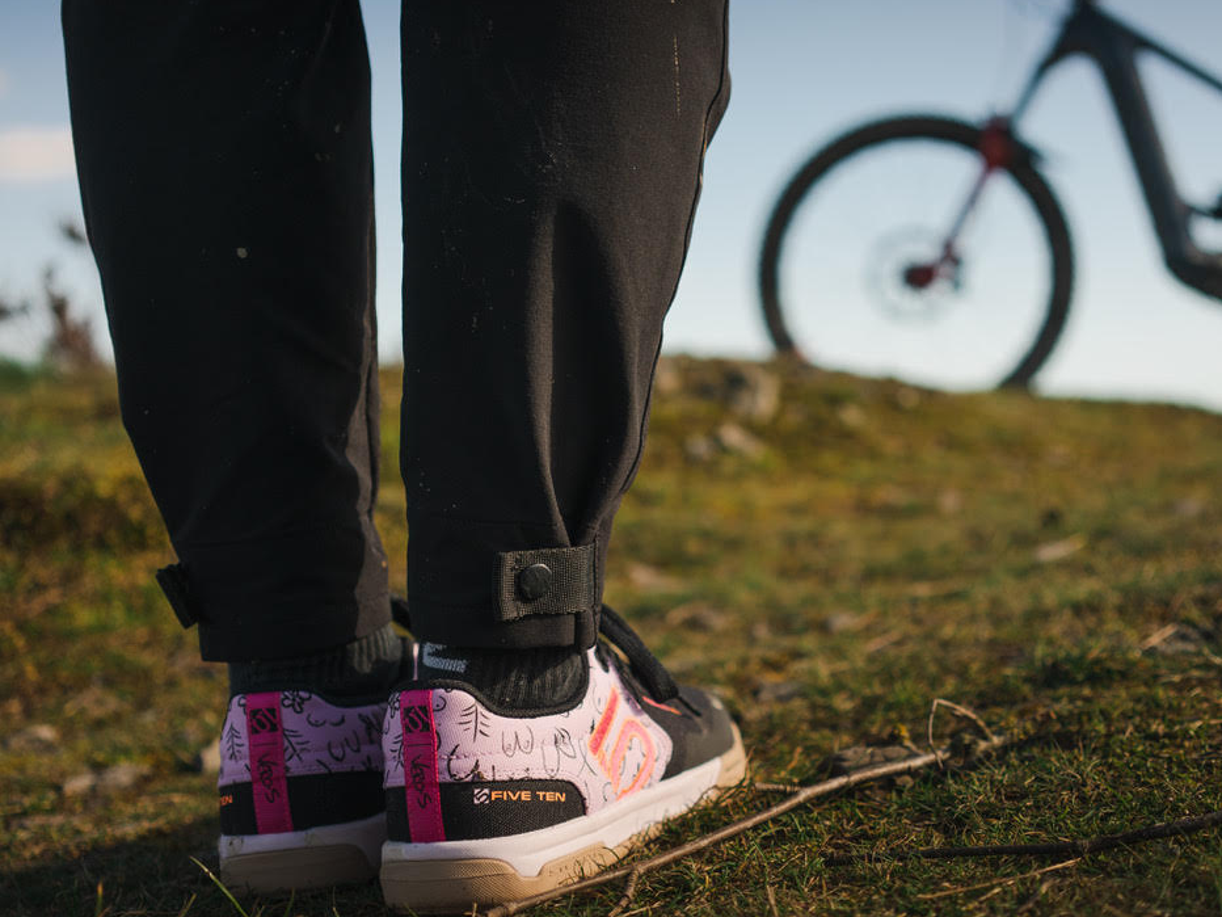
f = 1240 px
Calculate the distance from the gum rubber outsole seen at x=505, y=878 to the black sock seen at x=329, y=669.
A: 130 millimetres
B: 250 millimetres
A
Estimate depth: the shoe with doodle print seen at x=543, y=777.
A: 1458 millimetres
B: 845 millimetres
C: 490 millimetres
C
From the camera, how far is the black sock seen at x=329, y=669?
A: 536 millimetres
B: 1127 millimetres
A
